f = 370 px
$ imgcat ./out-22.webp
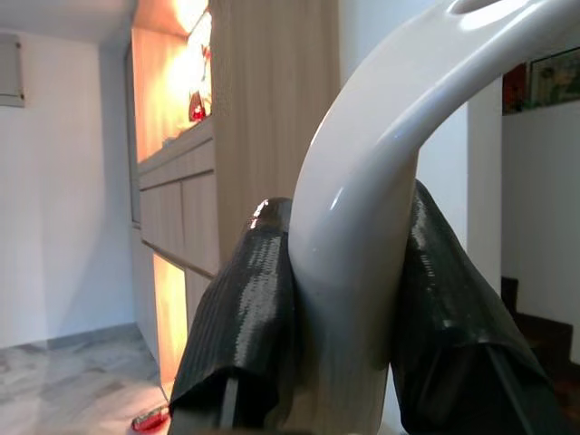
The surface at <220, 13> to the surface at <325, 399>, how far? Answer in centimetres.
roughly 105.6 cm
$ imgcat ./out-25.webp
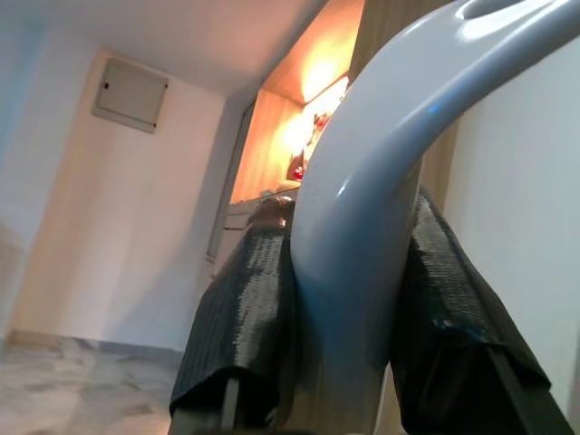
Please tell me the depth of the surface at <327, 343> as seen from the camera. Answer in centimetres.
roughly 6.6 cm
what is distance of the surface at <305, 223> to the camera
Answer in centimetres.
roughly 6.2 cm
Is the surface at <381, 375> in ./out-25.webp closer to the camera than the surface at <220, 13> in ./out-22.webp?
yes
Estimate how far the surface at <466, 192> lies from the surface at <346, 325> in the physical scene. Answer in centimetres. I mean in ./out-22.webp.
roughly 86.8 cm
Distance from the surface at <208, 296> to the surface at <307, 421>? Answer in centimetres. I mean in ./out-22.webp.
roughly 3.3 cm
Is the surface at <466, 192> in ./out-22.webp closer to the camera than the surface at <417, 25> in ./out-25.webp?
no
